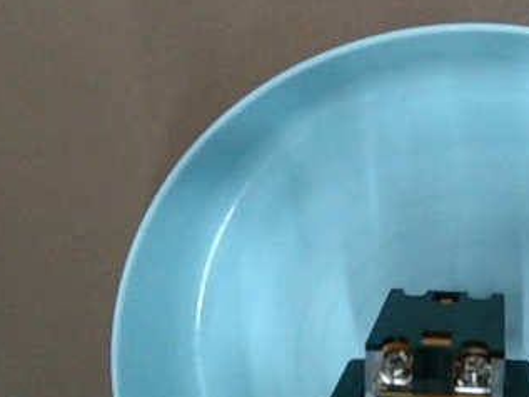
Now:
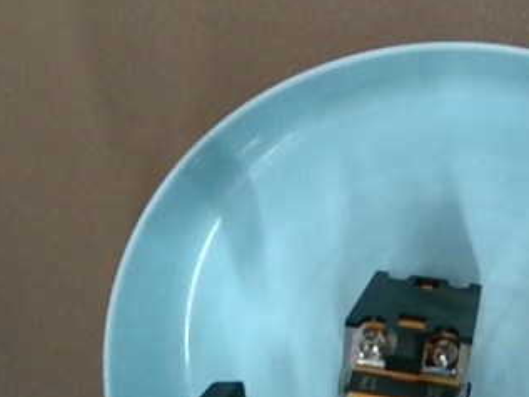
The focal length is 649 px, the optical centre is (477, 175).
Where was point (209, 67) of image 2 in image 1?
[256, 24]
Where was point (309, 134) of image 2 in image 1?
[353, 104]
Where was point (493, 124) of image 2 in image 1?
out of view
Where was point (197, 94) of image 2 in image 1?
[241, 50]
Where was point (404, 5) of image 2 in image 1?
out of view
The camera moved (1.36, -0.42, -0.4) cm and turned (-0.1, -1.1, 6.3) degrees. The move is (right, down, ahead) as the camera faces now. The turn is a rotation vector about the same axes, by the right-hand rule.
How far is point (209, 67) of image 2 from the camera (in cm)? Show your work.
Same point in image 1: (256, 24)
Lens distortion: small
With the camera's turn undone = (256, 24) rotated by (0.1, 1.1, -6.3) degrees = (255, 48)
Disparity in x = 255 - 209 = 46 px
Pixels from centre = 255 - 477 = -222 px
Depth = (focal length · move right - pixels from centre · move ahead) / disparity = (649 · 1.36 - (-222) · (-0.4)) / 46 = (882.64 - 88.8) / 46 = 793.84 / 46 = 17.3 cm
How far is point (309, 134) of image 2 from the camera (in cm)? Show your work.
Same point in image 1: (353, 104)
Lens distortion: small
With the camera's turn undone = (353, 104) rotated by (0.1, 1.1, -6.3) degrees = (359, 116)
Disparity in x = 359 - 309 = 50 px
Pixels from centre = 359 - 477 = -118 px
Depth = (focal length · move right - pixels from centre · move ahead) / disparity = (649 · 1.36 - (-118) · (-0.4)) / 50 = (882.64 - 47.2) / 50 = 835.44 / 50 = 16.7 cm
